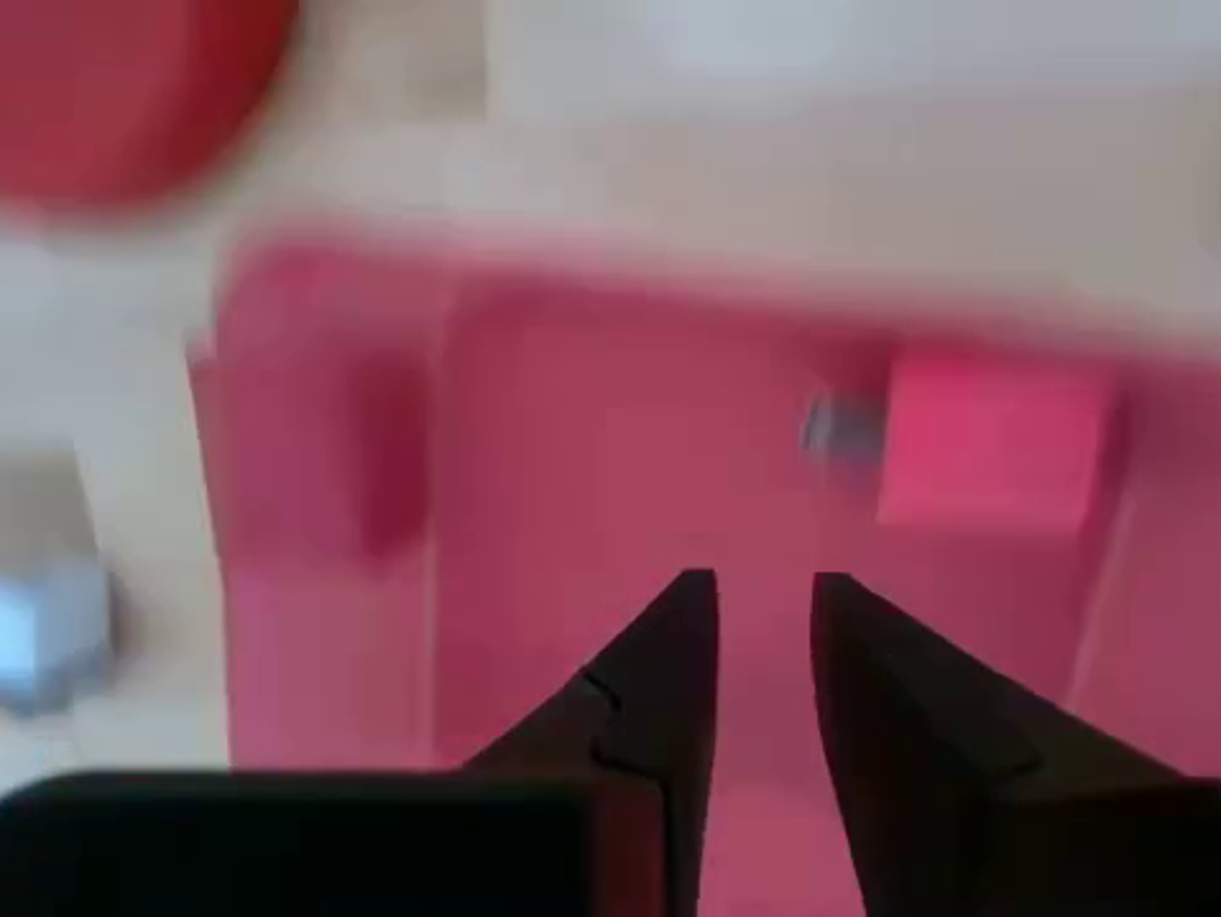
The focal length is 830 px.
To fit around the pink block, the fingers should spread 3.9 cm.
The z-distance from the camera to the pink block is 15.3 cm.
